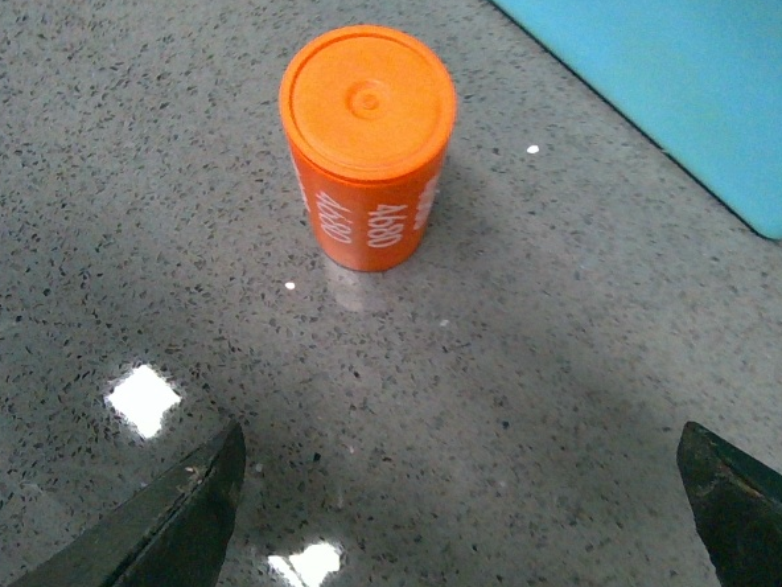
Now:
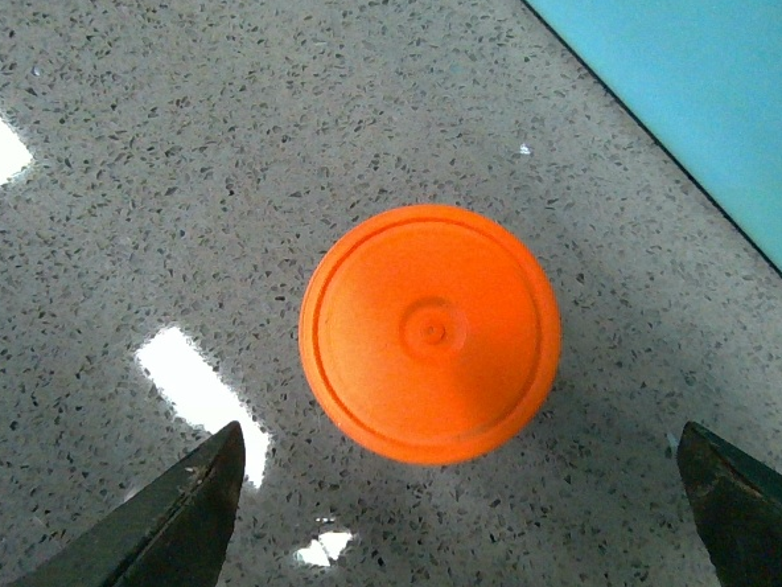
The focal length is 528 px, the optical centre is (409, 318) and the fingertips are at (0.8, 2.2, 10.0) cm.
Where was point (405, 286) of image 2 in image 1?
[346, 75]
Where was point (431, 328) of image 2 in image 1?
[367, 100]
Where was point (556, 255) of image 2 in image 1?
[475, 136]
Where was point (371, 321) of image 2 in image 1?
[326, 98]
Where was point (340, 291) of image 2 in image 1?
[303, 82]
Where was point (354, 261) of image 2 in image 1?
[310, 64]
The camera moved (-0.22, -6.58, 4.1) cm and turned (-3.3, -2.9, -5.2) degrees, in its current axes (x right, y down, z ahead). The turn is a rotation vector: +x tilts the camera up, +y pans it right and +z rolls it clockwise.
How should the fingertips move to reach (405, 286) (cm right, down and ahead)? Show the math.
In image 1: (346, 75)
Lens distortion: small
Without the rotation = (346, 75) rotated by (3.3, 2.9, 5.2) degrees = (396, 34)
Disparity in y = 34 − 286 = -252 px
Pixels from centre = 34 − 318 = -284 px
Depth = (focal length × move down − pixels from centre × move ahead) / disparity = (528 × (-6.58) − (-284) × 4.1) / (-252) = (-3474.24 − (-1164.4)) / (-252) = -2309.84 / (-252) = 9.2 cm
Right of the camera = (x − centre x) × depth / focal length = (405 − 409) × 9.2 / 528 = -0.1 cm
Down from the camera = (y − centre y) × depth / focal length = (286 − 318) × 9.2 / 528 = -0.6 cm
Offset = (right, down, depth) − fingertips = (-0.1, -0.6, 9.2) − (0.8, 2.2, 10.0) = (-0.9, -2.8, -0.8) cm
Between the fingers? no
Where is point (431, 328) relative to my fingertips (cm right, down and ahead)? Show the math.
In image 1: (367, 100)
Lens distortion: small
Without the rotation = (367, 100) rotated by (3.3, 2.9, 5.2) degrees = (415, 62)
Disparity in y = 62 − 328 = -266 px
Pixels from centre = 62 − 318 = -256 px
Depth = (focal length × move down − pixels from centre × move ahead) / disparity = (528 × (-6.58) − (-256) × 4.1) / (-266) = (-3474.24 − (-1049.6)) / (-266) = -2424.64 / (-266) = 9.1 cm
Right of the camera = (x − centre x) × depth / focal length = (431 − 409) × 9.1 / 528 = 0.4 cm
Down from the camera = (y − centre y) × depth / focal length = (328 − 318) × 9.1 / 528 = 0.2 cm
Offset = (right, down, depth) − fingertips = (0.4, 0.2, 9.1) − (0.8, 2.2, 10.0) = (-0.4, -2.0, -0.9) cm
Between the fingers? no
